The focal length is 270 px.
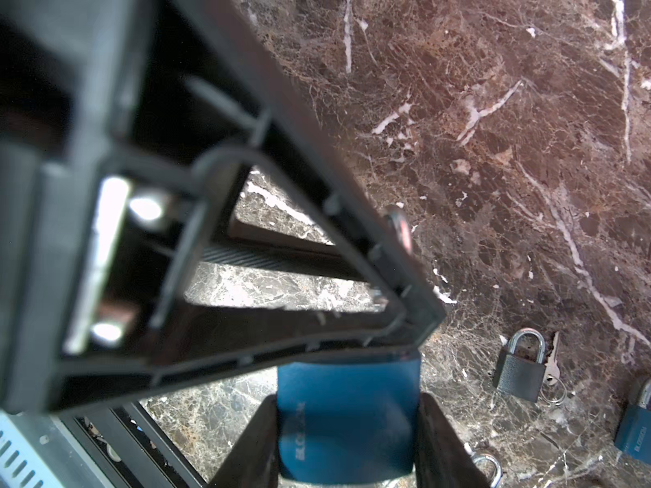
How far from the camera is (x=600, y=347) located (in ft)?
0.66

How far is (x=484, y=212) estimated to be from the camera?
0.22 meters

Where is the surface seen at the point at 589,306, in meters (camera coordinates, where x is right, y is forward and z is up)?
(0.213, 0.203, -0.047)

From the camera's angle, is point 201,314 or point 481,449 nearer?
point 201,314

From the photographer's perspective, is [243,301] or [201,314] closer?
[201,314]

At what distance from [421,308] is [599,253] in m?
0.24

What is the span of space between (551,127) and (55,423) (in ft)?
1.60

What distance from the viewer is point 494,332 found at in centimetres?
21.2

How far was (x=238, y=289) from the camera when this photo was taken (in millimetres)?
241

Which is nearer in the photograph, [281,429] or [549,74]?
[281,429]

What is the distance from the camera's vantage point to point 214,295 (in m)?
0.24

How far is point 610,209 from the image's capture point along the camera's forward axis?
0.677ft

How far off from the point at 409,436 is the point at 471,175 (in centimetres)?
20.4

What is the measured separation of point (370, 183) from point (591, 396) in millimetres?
238

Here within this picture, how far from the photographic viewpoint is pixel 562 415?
0.658 feet

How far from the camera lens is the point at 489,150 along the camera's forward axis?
222 millimetres

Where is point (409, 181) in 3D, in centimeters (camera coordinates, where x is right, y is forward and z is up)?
(7.2, 22.9, 4.9)
